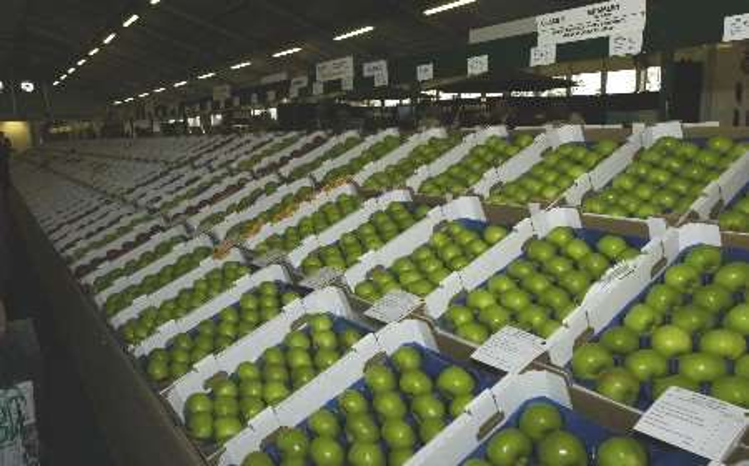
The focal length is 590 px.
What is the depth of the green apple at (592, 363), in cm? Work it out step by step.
Opposite edges: (570, 361), (614, 361)
Actual size: about 12.6 cm
Size in the image = 614 - 570 = 44 px
Depth = focal length * actual size / size in the image = 590 * 12.6 / 44 = 169.0 cm
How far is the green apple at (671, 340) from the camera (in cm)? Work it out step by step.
Opposite edges: (650, 340), (692, 340)
Actual size: about 11.7 cm
Size in the image = 692 - 650 = 42 px
Depth = focal length * actual size / size in the image = 590 * 11.7 / 42 = 164.4 cm
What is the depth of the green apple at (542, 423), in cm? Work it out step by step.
Opposite edges: (518, 421), (562, 420)
Actual size: about 11.6 cm
Size in the image = sqrt((562 - 518)^2 + (421 - 420)^2) = 44 px
Depth = focal length * actual size / size in the image = 590 * 11.6 / 44 = 155.5 cm
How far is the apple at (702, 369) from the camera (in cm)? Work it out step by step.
Opposite edges: (677, 367), (727, 367)
Actual size: about 13.0 cm
Size in the image = 727 - 677 = 50 px
Depth = focal length * actual size / size in the image = 590 * 13.0 / 50 = 153.4 cm
